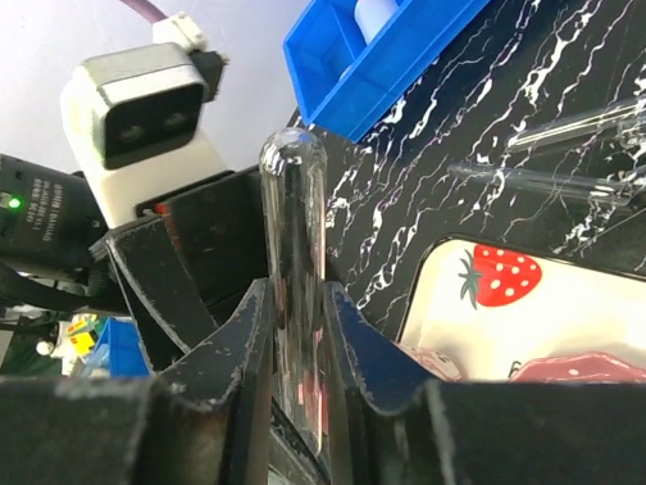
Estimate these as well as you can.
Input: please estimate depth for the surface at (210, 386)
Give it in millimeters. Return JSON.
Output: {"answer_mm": 72}
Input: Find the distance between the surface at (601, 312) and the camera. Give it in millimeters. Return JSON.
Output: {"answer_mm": 385}
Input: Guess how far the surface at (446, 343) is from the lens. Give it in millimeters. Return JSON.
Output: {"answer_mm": 491}
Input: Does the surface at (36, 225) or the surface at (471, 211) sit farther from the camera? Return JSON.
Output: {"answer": "surface at (471, 211)"}
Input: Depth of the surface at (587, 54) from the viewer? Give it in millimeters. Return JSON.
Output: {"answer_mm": 445}
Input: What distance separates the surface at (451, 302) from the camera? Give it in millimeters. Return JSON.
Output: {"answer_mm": 497}
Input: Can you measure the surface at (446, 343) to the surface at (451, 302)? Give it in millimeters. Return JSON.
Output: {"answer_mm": 40}
